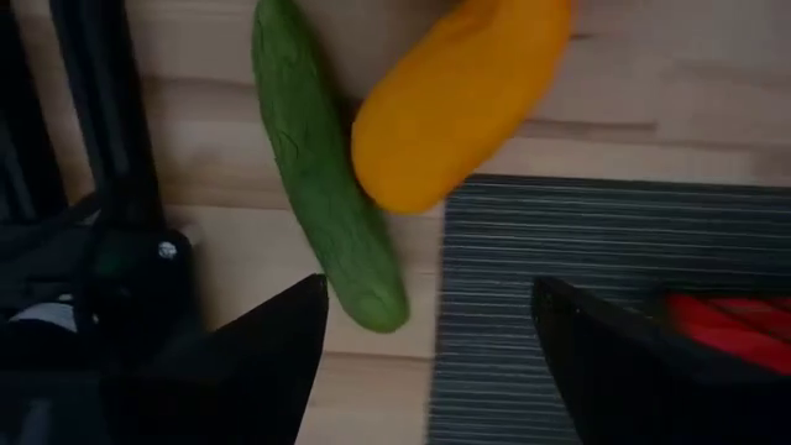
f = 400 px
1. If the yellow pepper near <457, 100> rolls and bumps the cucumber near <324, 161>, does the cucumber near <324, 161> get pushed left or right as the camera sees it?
left
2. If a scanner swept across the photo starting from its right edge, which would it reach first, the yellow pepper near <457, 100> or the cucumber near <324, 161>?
the yellow pepper
